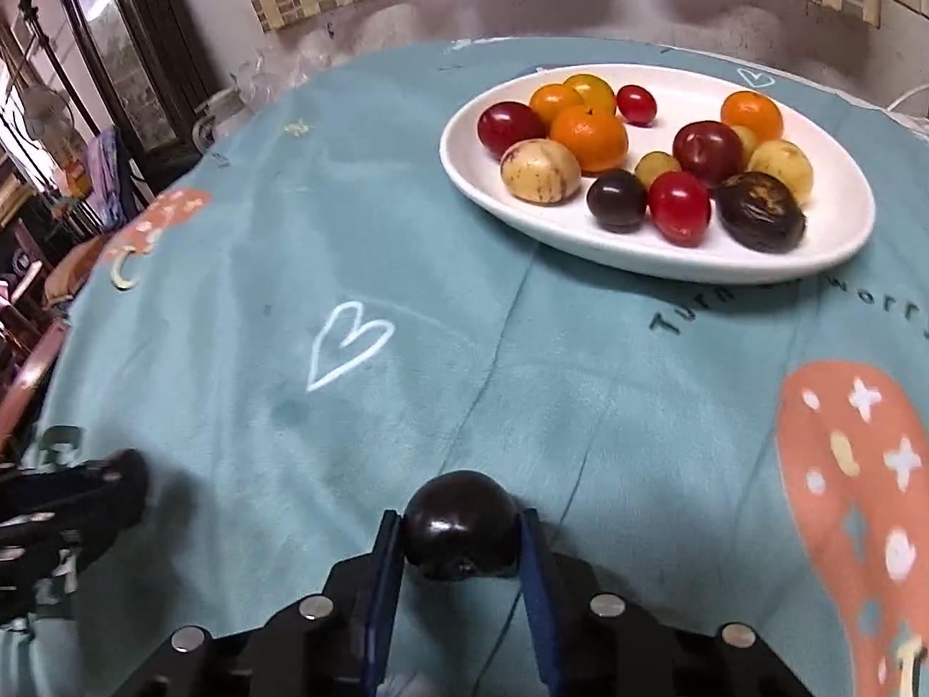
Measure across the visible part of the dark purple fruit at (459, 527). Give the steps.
Real span ≈ 3.0 cm
Edges: (455, 472), (464, 578)
Span in pixels = sqrt((464 - 455)^2 + (578 - 472)^2) = 106 px
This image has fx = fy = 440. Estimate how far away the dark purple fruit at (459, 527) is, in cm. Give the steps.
Distance = focal length * real span / span in pixels = 440 * 3.0 / 106 = 12.5 cm
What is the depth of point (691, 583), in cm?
11.3
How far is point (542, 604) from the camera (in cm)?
8.4
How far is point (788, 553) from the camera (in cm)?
10.6
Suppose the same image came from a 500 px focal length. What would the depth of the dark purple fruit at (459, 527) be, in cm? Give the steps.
Distance = focal length * real span / span in pixels = 500 * 3.0 / 106 = 14.2 cm
